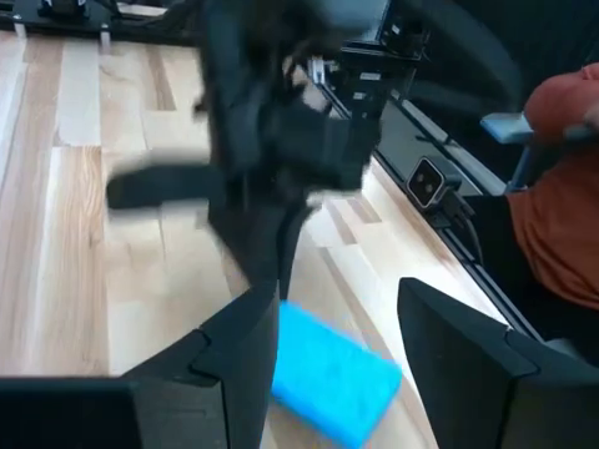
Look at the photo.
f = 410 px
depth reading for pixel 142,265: 0.314m.
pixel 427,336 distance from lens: 0.086m.
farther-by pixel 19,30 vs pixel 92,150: 0.151m.
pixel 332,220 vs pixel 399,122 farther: Pixel 399,122.
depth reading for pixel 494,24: 2.086m.
